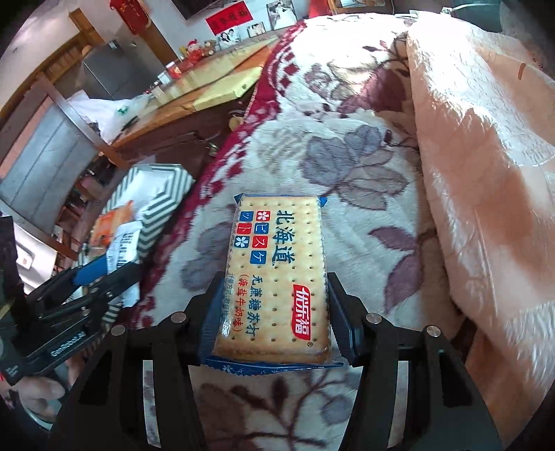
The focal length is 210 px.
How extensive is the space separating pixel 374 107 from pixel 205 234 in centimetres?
30.9

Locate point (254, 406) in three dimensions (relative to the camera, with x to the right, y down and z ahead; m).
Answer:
(-0.017, 0.147, 0.129)

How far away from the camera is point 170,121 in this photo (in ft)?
1.975

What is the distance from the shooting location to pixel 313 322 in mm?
92

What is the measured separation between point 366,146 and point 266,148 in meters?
0.134

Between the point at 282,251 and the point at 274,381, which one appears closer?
the point at 282,251

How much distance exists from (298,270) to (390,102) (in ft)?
1.018

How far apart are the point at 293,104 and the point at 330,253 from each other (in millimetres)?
294

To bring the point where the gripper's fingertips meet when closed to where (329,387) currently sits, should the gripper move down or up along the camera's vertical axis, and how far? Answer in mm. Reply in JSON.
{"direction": "down", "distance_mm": 85}

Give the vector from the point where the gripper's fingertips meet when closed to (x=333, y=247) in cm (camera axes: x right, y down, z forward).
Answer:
(4.9, -1.9, 4.8)

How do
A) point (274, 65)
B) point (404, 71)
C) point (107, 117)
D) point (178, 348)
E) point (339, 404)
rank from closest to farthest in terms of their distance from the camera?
1. point (178, 348)
2. point (339, 404)
3. point (404, 71)
4. point (274, 65)
5. point (107, 117)

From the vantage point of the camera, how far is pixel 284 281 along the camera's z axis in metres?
0.107

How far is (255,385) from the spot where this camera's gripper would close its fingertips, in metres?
0.095

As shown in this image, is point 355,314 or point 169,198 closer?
point 355,314

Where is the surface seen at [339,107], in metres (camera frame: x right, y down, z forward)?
(0.104, -0.196, 0.299)

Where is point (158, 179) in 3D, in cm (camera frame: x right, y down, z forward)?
(-21.3, -8.7, 34.3)

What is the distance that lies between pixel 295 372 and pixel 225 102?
59.5 cm

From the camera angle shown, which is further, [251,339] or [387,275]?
[387,275]

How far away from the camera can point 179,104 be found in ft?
1.932

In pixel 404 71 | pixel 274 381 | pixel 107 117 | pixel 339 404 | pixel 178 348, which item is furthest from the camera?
pixel 107 117

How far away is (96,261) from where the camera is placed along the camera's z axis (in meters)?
0.158

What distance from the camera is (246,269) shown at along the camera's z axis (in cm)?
11.3

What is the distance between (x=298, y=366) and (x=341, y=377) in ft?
0.258

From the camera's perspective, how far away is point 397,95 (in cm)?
24.3

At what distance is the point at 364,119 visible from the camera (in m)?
0.254

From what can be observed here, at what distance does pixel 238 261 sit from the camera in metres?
0.116

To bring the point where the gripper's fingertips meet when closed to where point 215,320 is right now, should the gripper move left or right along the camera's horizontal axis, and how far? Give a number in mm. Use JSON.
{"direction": "left", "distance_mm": 27}
